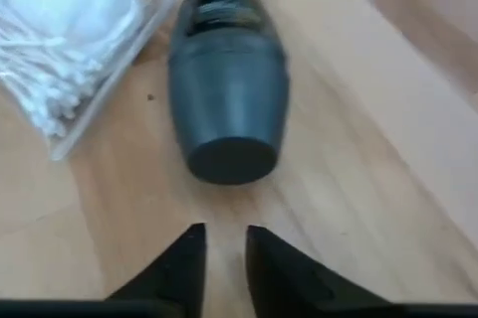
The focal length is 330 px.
### Distance from the end of the fingers to the black deodorant, please. (in cm)
5 cm.

